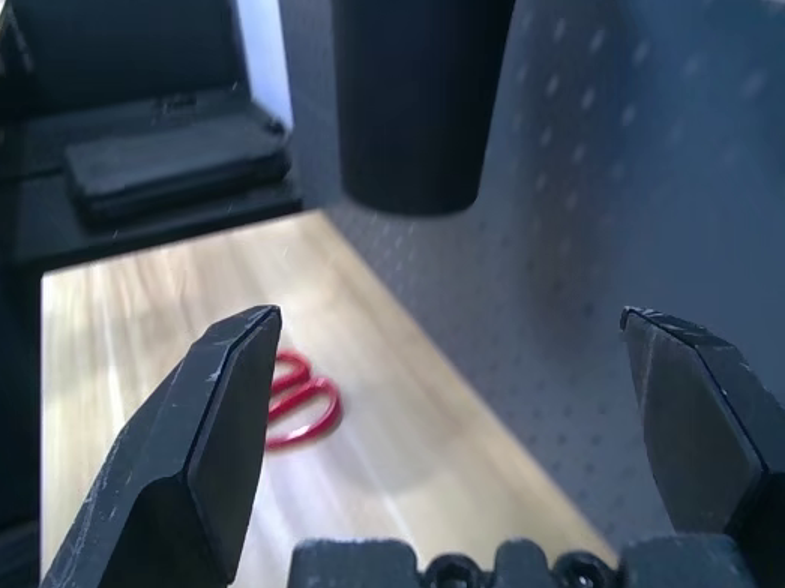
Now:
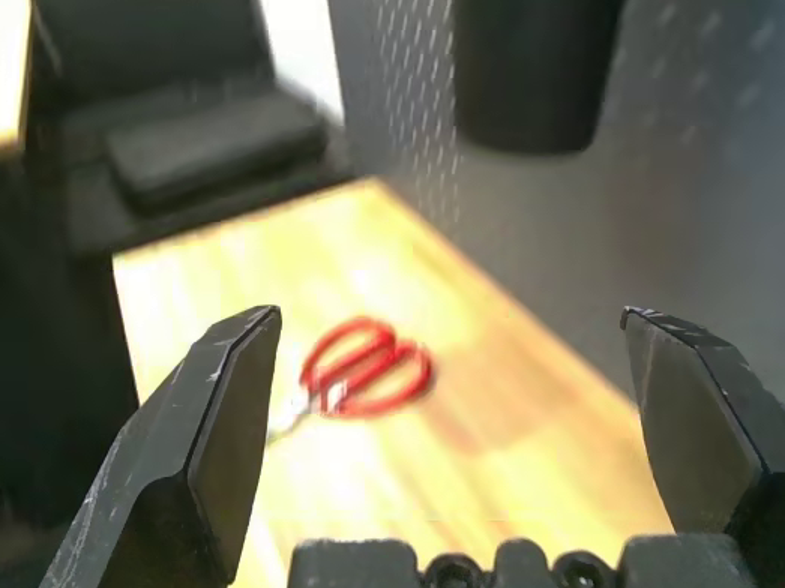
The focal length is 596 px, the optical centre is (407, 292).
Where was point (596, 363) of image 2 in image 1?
[498, 412]
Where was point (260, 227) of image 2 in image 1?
[199, 251]
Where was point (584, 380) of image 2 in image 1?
[487, 428]
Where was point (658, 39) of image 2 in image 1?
[547, 108]
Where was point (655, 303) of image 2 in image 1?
[545, 359]
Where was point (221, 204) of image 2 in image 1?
[174, 223]
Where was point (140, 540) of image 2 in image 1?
on the gripper
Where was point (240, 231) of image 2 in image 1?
[178, 254]
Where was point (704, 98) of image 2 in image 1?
[583, 168]
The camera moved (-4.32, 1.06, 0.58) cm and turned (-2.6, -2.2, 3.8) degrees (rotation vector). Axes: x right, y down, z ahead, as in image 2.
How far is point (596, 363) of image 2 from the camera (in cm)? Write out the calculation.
In image 1: (498, 412)
Lens distortion: small
With the camera's turn undone = (498, 412) rotated by (2.6, 2.2, -3.8) degrees = (528, 378)
Shift in x = 528 − 596 = -68 px
Pixels from centre = 528 − 407 = 121 px
Depth = (focal length × move right − pixels from centre × move ahead) / shift = (596 × (-4.32) − 121 × 0.58) / (-68) = (-2574.72 − 70.18) / (-68) = -2644.9 / (-68) = 38.9 cm
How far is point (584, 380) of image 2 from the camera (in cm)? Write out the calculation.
In image 1: (487, 428)
Lens distortion: small
With the camera's turn undone = (487, 428) rotated by (2.6, 2.2, -3.8) degrees = (518, 394)
Shift in x = 518 − 584 = -66 px
Pixels from centre = 518 − 407 = 111 px
Depth = (focal length × move right − pixels from centre × move ahead) / shift = (596 × (-4.32) − 111 × 0.58) / (-66) = (-2574.72 − 64.38) / (-66) = -2639.1 / (-66) = 40.0 cm
